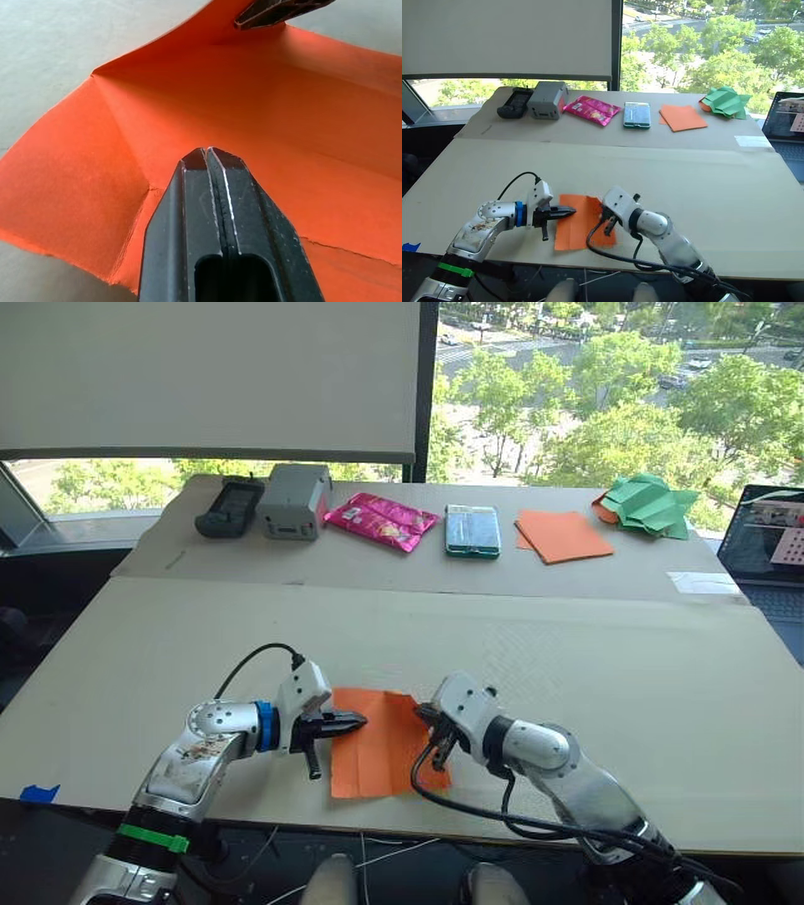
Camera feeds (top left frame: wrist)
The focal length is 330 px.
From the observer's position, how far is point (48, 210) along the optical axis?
83 mm

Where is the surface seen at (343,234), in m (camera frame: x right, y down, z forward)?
(0.043, 0.025, 0.102)

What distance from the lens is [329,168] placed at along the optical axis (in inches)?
4.68

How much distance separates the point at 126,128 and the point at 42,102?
0.034m

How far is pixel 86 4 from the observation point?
0.479ft

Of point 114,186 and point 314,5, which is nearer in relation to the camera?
point 114,186

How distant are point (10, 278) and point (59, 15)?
109mm

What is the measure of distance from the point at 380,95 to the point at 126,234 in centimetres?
12.9

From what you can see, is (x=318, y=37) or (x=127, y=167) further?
(x=318, y=37)

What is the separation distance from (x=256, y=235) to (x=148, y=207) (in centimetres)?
3.9

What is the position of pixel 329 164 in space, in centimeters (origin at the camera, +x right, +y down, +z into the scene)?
(4.5, 0.5, 12.0)

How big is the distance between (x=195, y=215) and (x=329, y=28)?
0.153 meters

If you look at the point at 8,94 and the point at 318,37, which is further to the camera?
the point at 318,37

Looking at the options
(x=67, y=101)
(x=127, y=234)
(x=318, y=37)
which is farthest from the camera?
(x=318, y=37)

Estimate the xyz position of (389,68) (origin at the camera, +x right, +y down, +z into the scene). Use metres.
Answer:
(0.092, -0.040, 0.165)

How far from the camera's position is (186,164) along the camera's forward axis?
0.079 m

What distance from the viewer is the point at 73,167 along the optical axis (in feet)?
0.302

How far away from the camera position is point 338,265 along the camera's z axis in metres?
0.096

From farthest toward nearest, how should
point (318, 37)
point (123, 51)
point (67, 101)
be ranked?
point (318, 37) → point (123, 51) → point (67, 101)

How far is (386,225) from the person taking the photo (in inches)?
4.25

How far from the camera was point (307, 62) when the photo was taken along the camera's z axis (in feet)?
0.507

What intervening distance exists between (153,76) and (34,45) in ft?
0.165

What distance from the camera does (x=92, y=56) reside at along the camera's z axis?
0.129m
